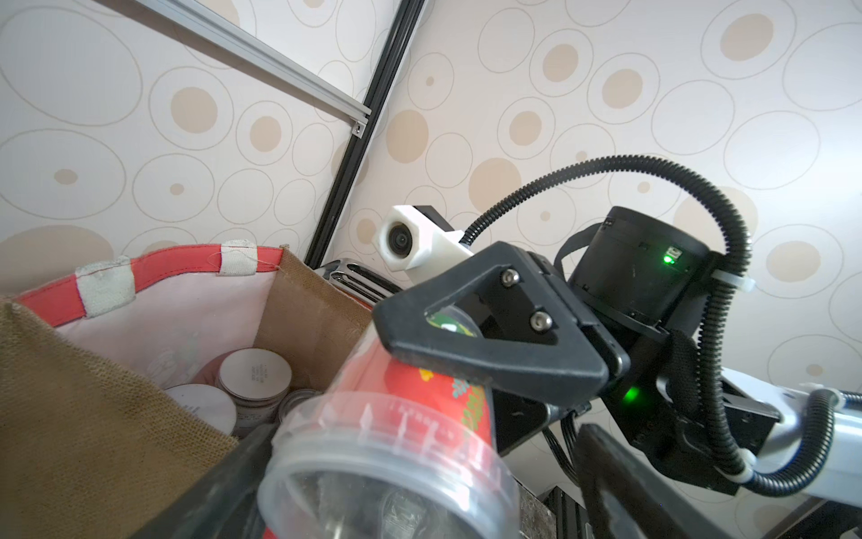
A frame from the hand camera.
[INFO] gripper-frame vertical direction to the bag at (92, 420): Down.
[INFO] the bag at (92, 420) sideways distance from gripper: 19cm to the left.
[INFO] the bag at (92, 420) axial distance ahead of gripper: 6cm.
